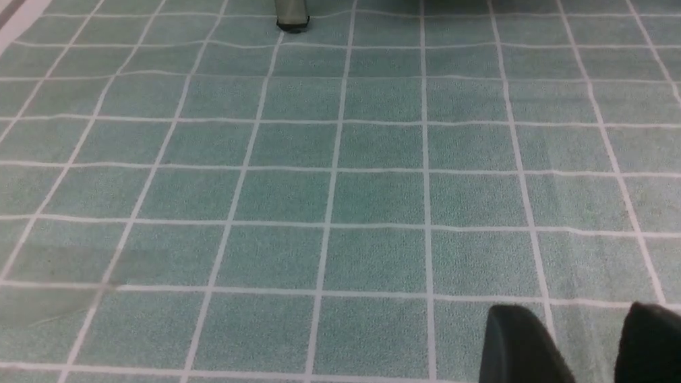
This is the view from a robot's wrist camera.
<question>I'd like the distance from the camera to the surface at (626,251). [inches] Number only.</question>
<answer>9.7</answer>
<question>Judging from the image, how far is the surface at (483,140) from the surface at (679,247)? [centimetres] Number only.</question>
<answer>9.7</answer>
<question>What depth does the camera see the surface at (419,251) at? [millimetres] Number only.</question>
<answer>250</answer>
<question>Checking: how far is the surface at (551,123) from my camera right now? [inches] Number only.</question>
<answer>12.1</answer>
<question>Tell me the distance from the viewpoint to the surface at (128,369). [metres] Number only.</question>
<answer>0.215</answer>
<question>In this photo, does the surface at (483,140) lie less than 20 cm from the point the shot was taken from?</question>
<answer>no</answer>
